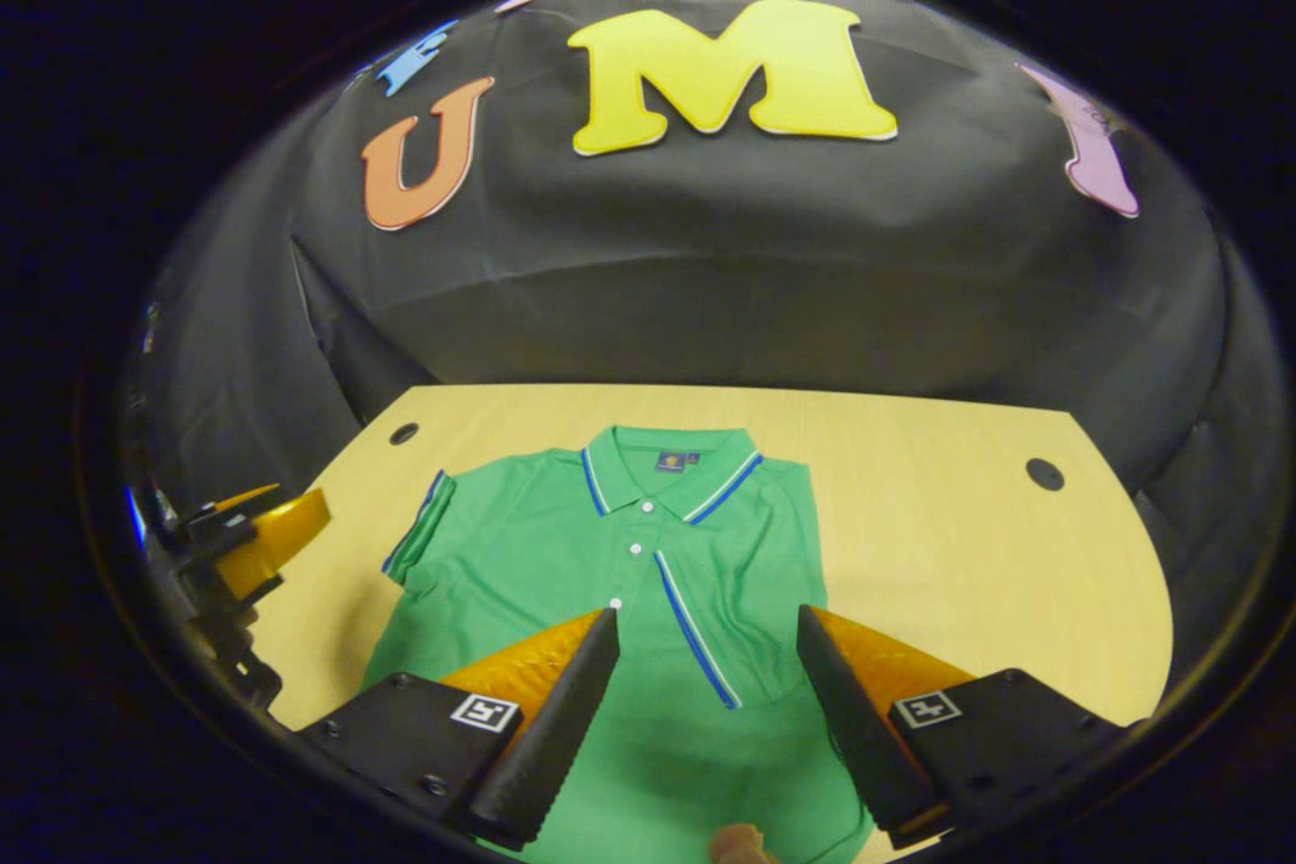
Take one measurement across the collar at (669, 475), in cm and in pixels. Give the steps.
Real size ~ 15.5 cm
Edges: (585, 473), (745, 477)
Size in pixels = sqrt((745 - 585)**2 + (477 - 473)**2) = 160 px
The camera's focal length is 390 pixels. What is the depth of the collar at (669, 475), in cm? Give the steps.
Distance = focal length * real size / size in pixels = 390 * 15.5 / 160 = 37.8 cm
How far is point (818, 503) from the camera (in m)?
0.331
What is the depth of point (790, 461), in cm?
37.4
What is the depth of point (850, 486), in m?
0.343
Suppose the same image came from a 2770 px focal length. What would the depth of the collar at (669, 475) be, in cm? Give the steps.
Distance = focal length * real size / size in pixels = 2770 * 15.5 / 160 = 268.3 cm
